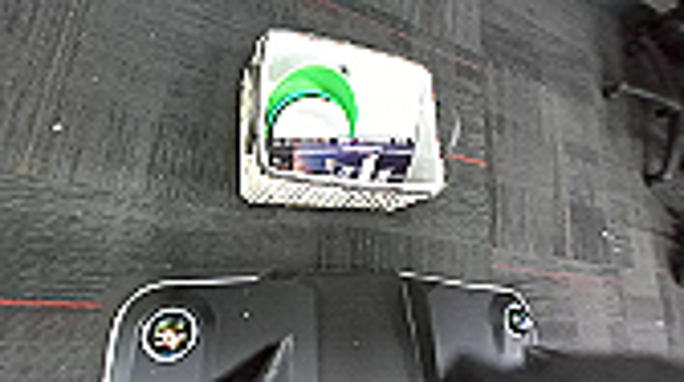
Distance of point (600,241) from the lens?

128.4 cm

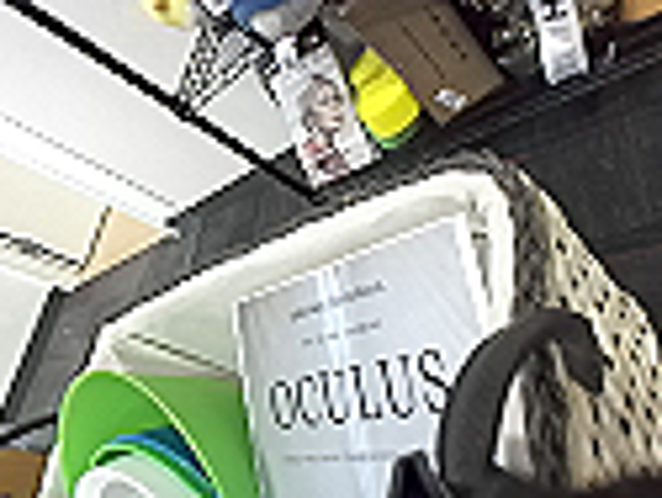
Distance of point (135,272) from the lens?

239.7 cm

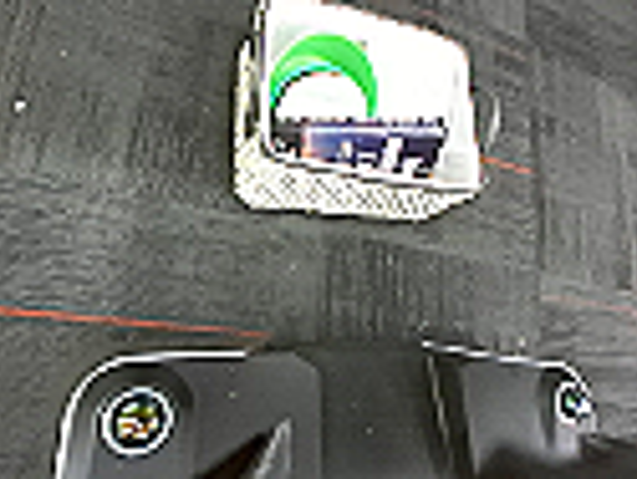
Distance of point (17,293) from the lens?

62.3 cm

